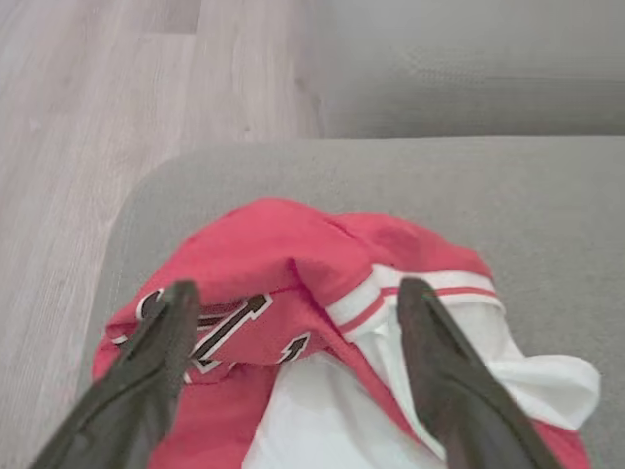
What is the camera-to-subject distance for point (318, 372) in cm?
22.1

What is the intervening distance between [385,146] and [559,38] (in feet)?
1.078

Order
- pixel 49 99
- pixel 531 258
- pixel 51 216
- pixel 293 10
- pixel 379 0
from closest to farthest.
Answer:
pixel 531 258, pixel 379 0, pixel 51 216, pixel 49 99, pixel 293 10

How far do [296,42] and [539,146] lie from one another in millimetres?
832

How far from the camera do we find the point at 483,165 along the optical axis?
0.481 meters

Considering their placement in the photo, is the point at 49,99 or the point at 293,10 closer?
the point at 49,99

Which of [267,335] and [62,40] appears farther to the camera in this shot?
[62,40]

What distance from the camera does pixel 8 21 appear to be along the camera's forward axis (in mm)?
1155

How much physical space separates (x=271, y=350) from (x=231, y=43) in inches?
43.10

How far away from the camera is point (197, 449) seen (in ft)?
0.775

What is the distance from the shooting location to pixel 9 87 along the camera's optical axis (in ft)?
3.316

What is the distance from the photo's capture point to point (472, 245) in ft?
1.337

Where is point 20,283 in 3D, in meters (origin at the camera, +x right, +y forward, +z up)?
(-0.445, 0.749, -0.076)

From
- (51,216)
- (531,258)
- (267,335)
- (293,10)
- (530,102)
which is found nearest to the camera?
(267,335)

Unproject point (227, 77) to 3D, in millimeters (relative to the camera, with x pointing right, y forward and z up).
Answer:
(-188, 1092, 348)

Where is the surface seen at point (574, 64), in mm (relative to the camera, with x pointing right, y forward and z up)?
(321, 615, 208)

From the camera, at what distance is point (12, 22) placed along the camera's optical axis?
3.775 ft

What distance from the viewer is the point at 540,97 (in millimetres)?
597

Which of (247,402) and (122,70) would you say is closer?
(247,402)

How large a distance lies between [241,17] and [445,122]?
844mm

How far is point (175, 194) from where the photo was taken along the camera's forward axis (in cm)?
44.7

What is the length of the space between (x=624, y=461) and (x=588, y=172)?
10.68 inches

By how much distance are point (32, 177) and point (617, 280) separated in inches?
34.91
